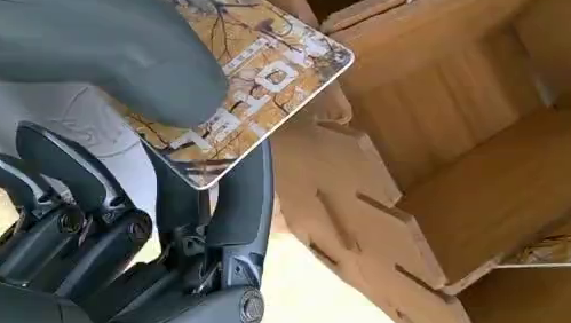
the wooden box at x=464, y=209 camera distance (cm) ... 17.5
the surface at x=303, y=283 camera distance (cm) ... 27.7
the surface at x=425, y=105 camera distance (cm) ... 20.7
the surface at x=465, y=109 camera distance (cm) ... 21.2
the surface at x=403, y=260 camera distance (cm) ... 15.0
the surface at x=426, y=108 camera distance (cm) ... 20.7
